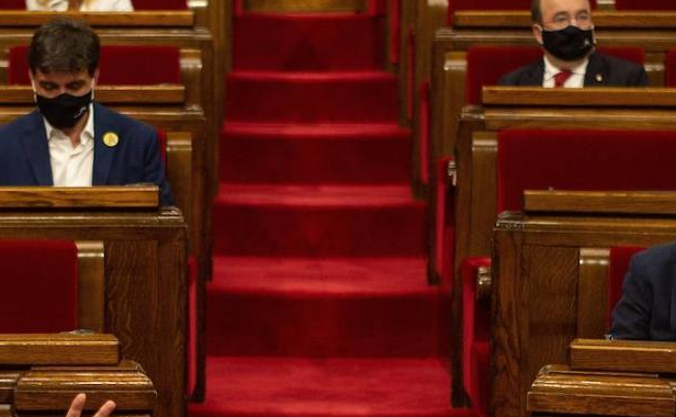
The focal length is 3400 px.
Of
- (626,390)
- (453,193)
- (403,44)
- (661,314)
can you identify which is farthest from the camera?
(403,44)

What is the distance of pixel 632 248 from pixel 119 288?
1.71ft

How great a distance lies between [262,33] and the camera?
6.97m

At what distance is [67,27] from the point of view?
4016 millimetres

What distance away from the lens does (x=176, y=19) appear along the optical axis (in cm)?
499

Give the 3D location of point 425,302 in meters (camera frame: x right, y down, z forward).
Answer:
(0.12, 0.13, 4.70)

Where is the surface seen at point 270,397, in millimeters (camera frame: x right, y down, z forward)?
(-84, 236, 4236)

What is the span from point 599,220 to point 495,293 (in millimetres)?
131

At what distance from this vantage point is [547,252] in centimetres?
347

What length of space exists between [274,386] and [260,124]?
77.0 inches

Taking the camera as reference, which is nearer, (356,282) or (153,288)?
(153,288)

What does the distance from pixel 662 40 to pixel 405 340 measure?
60 centimetres

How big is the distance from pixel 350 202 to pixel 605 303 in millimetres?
1938

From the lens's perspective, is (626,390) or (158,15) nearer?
(626,390)

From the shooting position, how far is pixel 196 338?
13.3ft

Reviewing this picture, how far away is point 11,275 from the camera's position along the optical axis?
333cm

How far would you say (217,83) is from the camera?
18.4 feet

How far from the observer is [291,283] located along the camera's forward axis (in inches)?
191

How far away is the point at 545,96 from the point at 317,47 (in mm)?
2781

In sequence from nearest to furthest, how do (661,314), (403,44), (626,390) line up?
(626,390)
(661,314)
(403,44)

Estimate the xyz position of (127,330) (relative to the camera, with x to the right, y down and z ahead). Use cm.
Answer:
(-21, 12, 342)

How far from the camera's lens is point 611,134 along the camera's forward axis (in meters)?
4.02

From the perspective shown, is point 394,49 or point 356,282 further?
point 394,49
